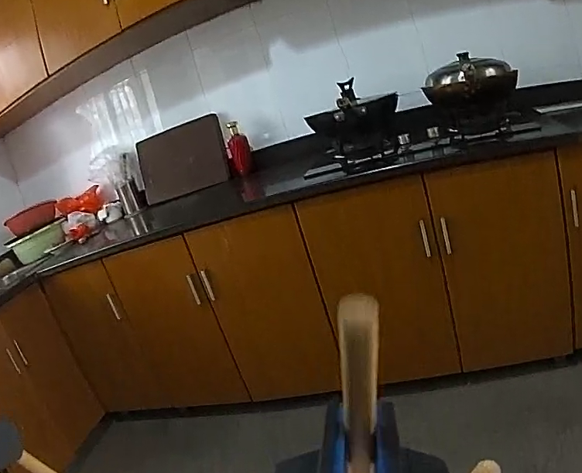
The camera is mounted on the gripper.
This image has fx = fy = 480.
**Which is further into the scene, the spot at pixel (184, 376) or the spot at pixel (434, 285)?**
spot at pixel (184, 376)

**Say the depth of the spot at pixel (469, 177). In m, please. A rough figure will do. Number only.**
1.2

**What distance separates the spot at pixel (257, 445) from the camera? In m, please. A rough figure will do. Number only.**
1.5

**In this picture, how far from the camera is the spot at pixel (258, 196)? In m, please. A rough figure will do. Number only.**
1.5

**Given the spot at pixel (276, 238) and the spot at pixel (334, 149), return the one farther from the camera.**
spot at pixel (334, 149)

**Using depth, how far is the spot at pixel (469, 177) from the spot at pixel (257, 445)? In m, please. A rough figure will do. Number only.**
1.1

